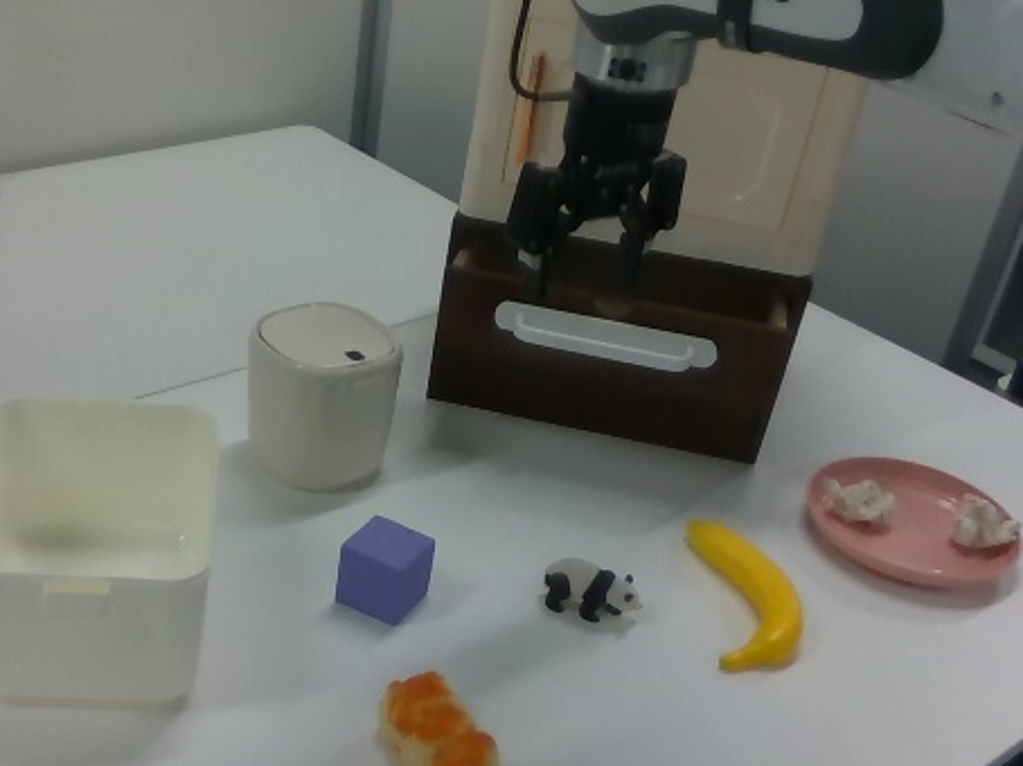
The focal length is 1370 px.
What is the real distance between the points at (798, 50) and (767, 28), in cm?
2.3
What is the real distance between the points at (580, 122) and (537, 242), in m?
0.092
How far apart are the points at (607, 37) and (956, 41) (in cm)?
22.0
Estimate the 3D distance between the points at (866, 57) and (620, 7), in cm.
16.2
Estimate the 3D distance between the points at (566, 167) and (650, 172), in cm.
7.3
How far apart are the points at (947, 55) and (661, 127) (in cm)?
31.2
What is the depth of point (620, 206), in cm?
104.8
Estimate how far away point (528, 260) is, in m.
1.048
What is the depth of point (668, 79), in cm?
96.1
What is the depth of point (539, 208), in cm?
100.7
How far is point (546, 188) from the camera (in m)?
1.000
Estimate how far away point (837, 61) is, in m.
0.723
